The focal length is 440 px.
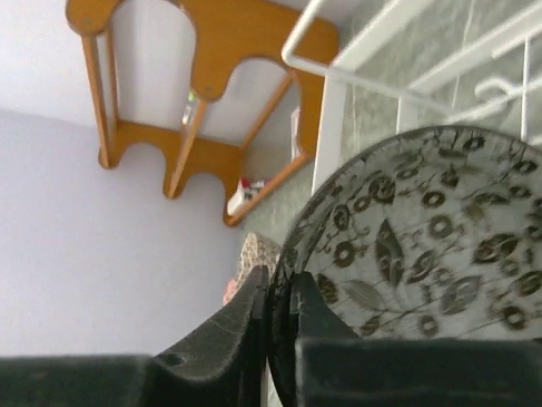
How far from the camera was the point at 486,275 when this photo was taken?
0.156 m

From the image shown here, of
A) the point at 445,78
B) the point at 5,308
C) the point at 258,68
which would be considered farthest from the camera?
the point at 5,308

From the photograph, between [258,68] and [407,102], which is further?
[258,68]

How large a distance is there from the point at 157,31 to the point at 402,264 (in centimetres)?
59.9

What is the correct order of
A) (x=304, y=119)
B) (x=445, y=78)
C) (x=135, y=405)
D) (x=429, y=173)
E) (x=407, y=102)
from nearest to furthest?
(x=135, y=405)
(x=429, y=173)
(x=445, y=78)
(x=407, y=102)
(x=304, y=119)

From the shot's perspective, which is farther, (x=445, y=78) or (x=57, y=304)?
(x=57, y=304)

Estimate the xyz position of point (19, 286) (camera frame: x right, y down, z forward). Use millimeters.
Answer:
(-492, 162, 882)

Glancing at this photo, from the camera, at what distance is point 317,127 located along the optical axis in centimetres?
53.4

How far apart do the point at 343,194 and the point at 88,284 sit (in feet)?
2.885

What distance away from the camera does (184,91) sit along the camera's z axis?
0.815m

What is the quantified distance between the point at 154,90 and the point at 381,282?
0.753m

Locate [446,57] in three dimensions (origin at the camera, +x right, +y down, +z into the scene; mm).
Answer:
(136, -113, 333)

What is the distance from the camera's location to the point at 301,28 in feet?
0.702

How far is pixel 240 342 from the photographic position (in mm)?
80

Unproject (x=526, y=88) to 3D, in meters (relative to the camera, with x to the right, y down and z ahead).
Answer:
(0.145, -0.065, 0.239)

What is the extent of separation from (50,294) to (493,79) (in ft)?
2.918

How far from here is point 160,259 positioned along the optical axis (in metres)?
0.962

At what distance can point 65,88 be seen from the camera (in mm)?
845

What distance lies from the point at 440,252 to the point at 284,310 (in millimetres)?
70

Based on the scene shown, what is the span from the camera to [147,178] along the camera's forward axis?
993mm

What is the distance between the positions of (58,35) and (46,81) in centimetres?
17.0

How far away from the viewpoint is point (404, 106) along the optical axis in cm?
27.3

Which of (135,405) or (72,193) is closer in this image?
(135,405)
